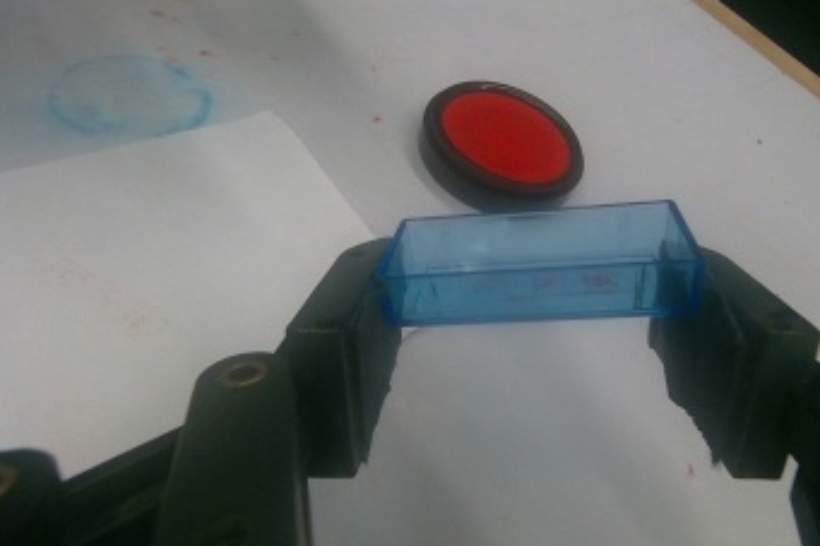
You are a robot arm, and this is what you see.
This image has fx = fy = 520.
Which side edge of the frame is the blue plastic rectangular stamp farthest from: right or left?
left
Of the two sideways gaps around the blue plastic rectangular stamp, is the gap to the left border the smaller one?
no
